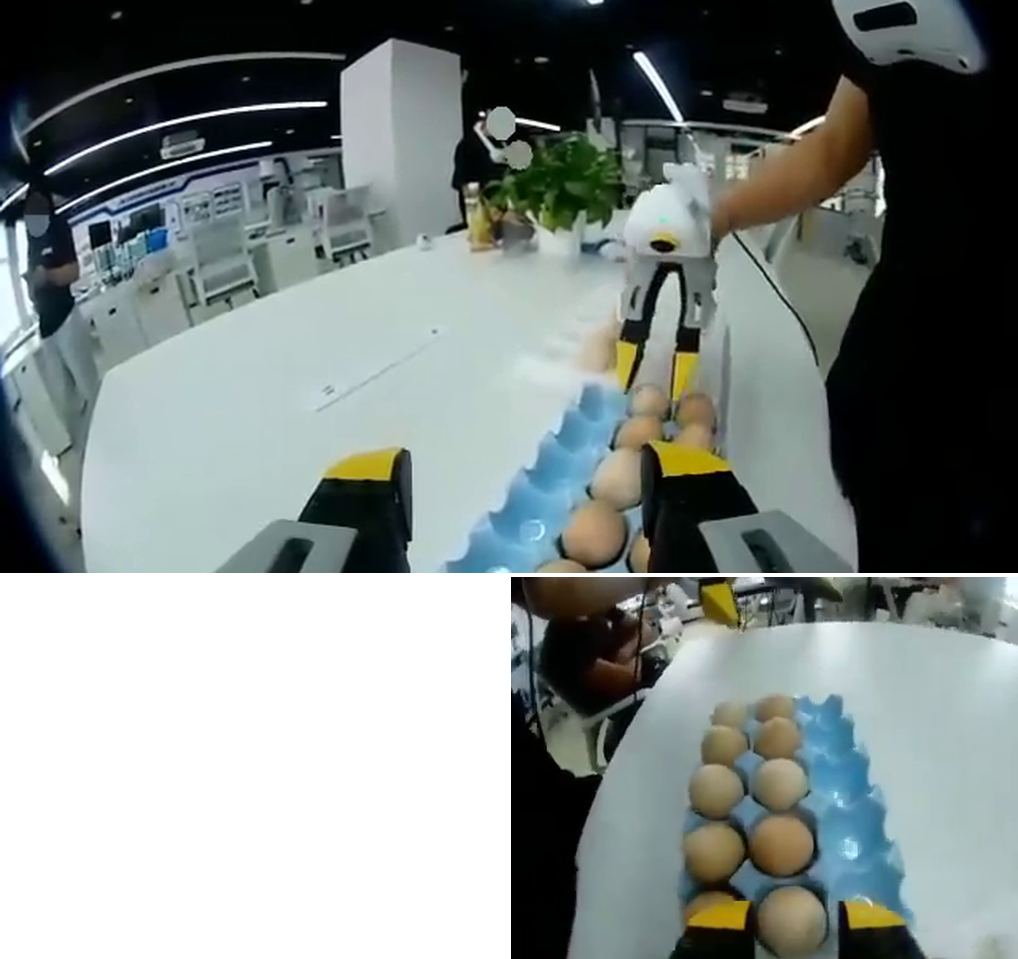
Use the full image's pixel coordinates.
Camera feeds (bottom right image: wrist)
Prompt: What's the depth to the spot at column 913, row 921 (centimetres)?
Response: 11.4 centimetres.

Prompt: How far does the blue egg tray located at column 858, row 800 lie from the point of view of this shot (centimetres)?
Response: 17.4 centimetres.

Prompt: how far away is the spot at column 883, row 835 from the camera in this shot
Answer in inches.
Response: 6.1 inches.

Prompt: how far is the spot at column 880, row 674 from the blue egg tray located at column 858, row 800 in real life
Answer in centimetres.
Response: 26.0 centimetres.

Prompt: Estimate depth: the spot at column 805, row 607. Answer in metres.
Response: 0.696 metres.

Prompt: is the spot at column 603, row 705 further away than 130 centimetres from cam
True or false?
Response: False.

